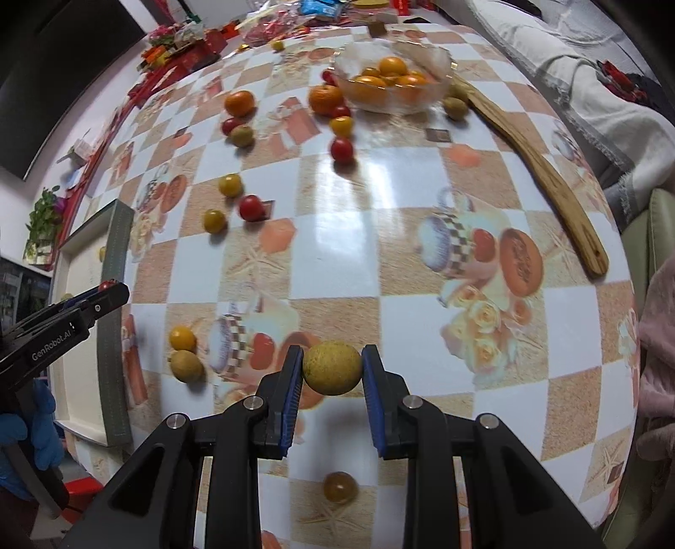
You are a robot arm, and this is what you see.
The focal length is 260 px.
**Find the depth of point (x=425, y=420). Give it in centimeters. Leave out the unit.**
6.3

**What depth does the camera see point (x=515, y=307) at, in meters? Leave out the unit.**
0.146

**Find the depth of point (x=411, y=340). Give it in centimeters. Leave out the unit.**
15.8

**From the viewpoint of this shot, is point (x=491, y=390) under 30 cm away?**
yes

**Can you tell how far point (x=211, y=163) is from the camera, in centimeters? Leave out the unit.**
24.4

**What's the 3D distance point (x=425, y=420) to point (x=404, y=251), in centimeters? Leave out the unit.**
12.9

